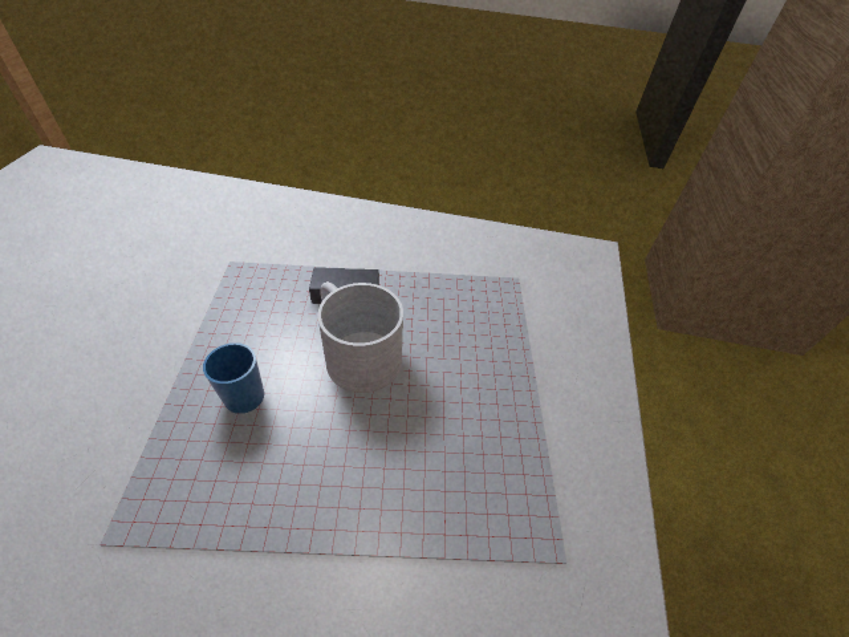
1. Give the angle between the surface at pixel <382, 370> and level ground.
around 90°
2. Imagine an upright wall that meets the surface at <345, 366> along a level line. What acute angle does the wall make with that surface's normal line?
around 90°
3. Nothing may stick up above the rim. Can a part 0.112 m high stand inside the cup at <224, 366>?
no
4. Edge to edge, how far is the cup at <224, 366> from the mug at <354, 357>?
around 0.061 m
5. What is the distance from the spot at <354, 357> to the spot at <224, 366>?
around 0.129 m
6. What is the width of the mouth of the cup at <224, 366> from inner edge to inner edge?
around 0.041 m
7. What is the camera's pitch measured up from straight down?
around 42°
